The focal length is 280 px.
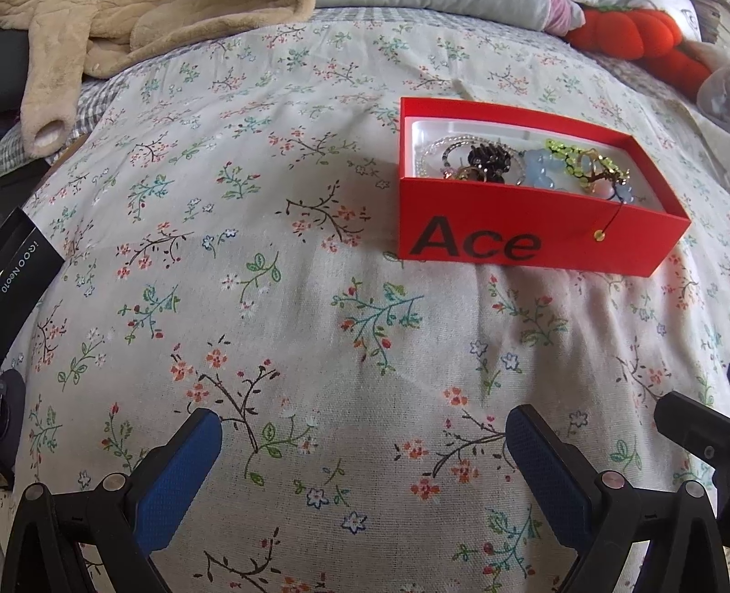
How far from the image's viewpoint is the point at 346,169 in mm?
224

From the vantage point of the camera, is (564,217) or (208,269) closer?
(564,217)

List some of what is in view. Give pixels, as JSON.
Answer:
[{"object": "black box", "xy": [23, 260]}]

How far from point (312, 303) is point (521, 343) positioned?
111 mm

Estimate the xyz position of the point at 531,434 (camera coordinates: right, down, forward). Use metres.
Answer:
(0.048, 0.037, 0.084)

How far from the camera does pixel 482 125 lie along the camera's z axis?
0.625ft

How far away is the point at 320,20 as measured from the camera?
36.5 centimetres

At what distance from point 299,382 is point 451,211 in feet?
0.357

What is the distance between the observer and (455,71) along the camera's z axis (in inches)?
13.74

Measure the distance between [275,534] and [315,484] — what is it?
2.9 cm

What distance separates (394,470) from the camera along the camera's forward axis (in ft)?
0.420

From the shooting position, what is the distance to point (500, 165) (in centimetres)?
16.3

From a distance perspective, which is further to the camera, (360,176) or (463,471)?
(360,176)

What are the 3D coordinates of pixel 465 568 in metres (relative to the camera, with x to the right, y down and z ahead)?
(0.040, 0.106, 0.101)

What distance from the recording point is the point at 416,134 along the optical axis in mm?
190

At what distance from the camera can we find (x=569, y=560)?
94mm

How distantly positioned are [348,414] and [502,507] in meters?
0.081

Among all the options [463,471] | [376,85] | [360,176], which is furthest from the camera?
[376,85]
